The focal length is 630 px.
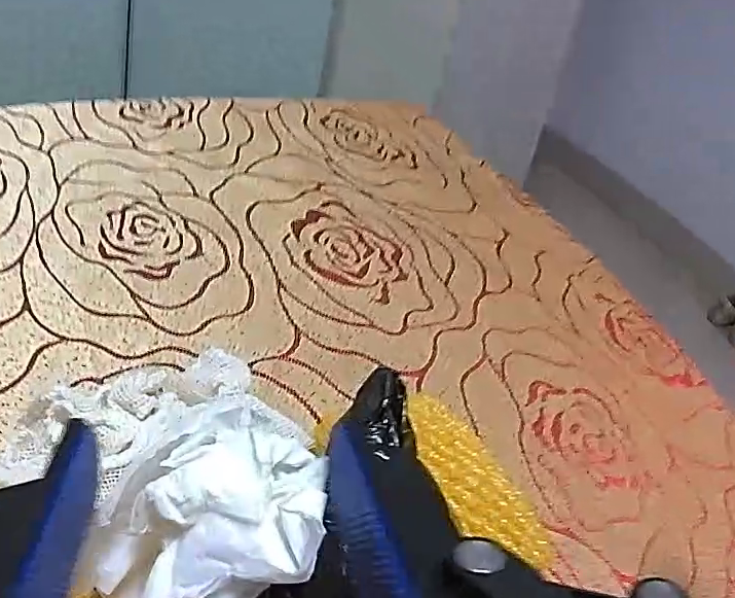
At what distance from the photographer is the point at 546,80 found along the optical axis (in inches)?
42.03

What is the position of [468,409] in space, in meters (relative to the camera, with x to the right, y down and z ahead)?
(0.041, 0.043, 0.250)

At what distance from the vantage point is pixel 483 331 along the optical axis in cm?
29.1

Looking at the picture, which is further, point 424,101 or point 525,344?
point 424,101

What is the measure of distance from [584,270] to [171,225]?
0.769 feet

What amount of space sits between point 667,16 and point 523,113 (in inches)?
49.59

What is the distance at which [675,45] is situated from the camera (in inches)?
73.61

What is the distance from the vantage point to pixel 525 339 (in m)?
0.29

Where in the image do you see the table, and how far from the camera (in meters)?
(4,237), 0.254 meters

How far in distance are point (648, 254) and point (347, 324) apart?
6.426 feet

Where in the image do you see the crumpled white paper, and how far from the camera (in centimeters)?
(230,504), 11.1 centimeters

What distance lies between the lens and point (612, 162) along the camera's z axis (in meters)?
2.23

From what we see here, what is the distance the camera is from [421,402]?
222 millimetres

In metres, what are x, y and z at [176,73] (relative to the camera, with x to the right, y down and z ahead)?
(-0.297, -0.367, 0.947)

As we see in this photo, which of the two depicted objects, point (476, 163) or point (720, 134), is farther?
point (720, 134)

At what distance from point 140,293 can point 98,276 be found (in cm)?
2.2

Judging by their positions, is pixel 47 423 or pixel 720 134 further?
pixel 720 134

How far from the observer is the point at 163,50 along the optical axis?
2.987 ft

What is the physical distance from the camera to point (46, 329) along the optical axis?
0.22 metres
